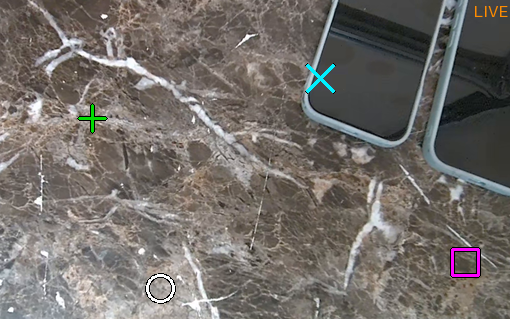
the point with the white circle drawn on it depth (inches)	8.4
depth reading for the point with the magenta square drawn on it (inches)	9.7
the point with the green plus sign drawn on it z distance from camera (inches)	8.9
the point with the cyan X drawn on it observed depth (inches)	9.6
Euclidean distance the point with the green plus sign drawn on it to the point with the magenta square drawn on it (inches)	10.3
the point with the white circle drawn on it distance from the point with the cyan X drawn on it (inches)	6.5
